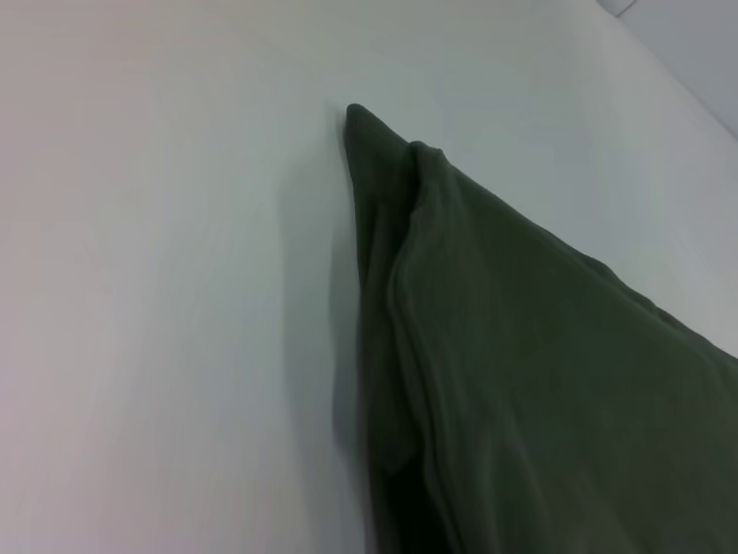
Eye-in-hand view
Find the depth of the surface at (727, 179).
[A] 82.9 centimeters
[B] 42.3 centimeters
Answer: [A] 82.9 centimeters
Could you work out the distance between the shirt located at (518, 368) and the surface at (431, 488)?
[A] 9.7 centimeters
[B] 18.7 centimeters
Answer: [A] 9.7 centimeters
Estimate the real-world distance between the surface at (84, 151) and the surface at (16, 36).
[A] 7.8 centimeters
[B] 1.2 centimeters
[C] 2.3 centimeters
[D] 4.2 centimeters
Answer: [D] 4.2 centimeters
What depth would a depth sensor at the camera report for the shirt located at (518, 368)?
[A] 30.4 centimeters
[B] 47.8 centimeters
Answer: [A] 30.4 centimeters
